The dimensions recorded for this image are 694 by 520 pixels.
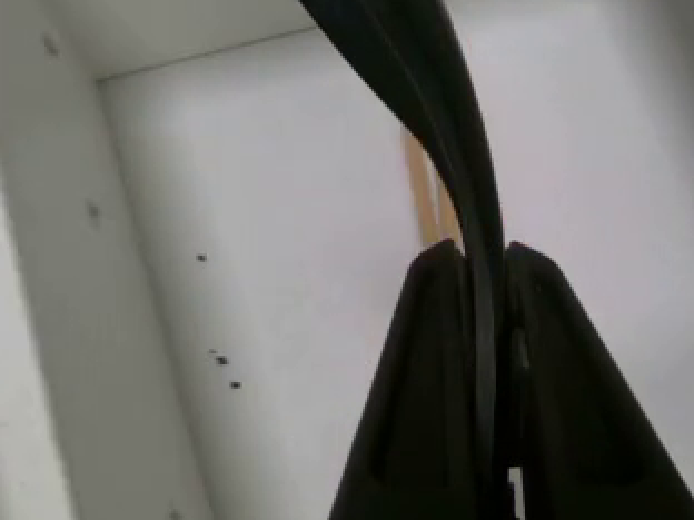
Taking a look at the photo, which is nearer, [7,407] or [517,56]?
[7,407]

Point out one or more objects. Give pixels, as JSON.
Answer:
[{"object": "handle", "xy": [481, 276]}]

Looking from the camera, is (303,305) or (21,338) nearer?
(21,338)

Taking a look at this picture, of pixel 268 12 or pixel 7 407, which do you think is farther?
pixel 268 12

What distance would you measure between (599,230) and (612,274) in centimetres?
1.9

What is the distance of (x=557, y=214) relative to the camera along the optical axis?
0.954 ft

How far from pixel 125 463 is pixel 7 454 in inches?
1.69

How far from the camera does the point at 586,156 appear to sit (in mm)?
296

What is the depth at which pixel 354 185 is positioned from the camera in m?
0.29

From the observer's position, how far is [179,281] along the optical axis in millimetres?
292

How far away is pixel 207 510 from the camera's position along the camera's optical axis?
10.29 inches

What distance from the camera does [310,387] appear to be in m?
0.28

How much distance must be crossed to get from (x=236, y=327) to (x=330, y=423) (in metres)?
0.05

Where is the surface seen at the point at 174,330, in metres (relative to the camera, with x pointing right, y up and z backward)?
(-0.065, -0.028, -0.287)

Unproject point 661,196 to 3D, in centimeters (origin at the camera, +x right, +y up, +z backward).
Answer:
(13.1, 2.6, -28.7)

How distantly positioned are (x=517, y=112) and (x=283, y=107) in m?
0.10

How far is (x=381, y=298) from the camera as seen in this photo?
27.7cm

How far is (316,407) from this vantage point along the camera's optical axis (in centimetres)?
27.3
